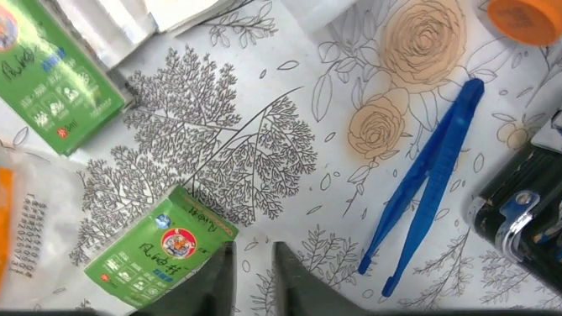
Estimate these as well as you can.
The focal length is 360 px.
how far till the fingertips are even with the orange cap located at 533,21
Report lengths in centimetres.
5
how far till the fingertips are even with the green packet located at 179,234
Report lengths in centimetres.
1
What's the lateral misalignment of the green packet located at 179,234 relative to the jaws? Report lengths in centimetres. Count right as positive.
-3
Identify whether the orange cap located at 533,21 is left or right of the gripper in the image.
right
